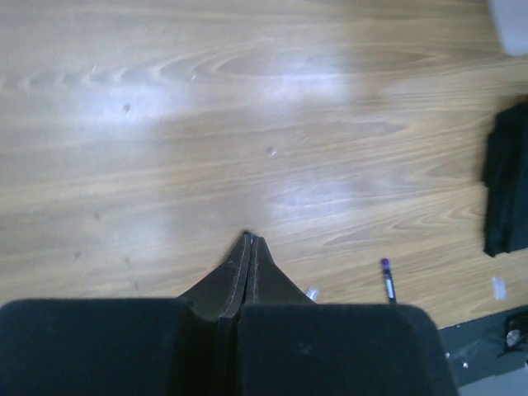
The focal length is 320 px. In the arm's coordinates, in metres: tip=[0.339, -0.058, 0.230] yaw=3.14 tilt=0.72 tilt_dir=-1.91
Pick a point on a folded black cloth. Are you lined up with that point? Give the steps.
Folded black cloth: at (507, 190)
Going straight down, the gripper lands at: (205, 182)
Error right in the image ≈ 0.393 m
Error up in the image ≈ -0.021 m
Image right, in the arm's axes = (cos(yaw), sin(yaw)) = (cos(3.14), sin(3.14)) = (-1.000, 0.002)
Image up, in the arm's axes = (-sin(yaw), cos(yaw)) = (-0.002, -1.000)
Move = error right × image right + error up × image up = 0.393 × (-1.000, 0.002) + (-0.021) × (-0.002, -1.000) = (-0.393, 0.022) m
Goal = tip + move = (0.339, -0.058) + (-0.393, 0.022) = (-0.054, -0.036) m
Length of the move = √((-0.393)² + 0.022²) = 0.394 m
Lined up (within 0.02 m)? 0.394 ≥ 0.02, so no
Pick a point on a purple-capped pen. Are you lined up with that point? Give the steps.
Purple-capped pen: at (388, 280)
Going straight down, the gripper lands at: (205, 182)
Error right in the image ≈ 0.239 m
Error up in the image ≈ -0.144 m
Image right, in the arm's axes = (cos(yaw), sin(yaw)) = (cos(3.14), sin(3.14)) = (-1.000, 0.002)
Image up, in the arm's axes = (-sin(yaw), cos(yaw)) = (-0.002, -1.000)
Move = error right × image right + error up × image up = 0.239 × (-1.000, 0.002) + (-0.144) × (-0.002, -1.000) = (-0.239, 0.144) m
Goal = tip + move = (0.339, -0.058) + (-0.239, 0.144) = (0.100, 0.086) m
Length of the move = √((-0.239)² + 0.144²) = 0.279 m
Lined up (within 0.02 m)? 0.279 ≥ 0.02, so no
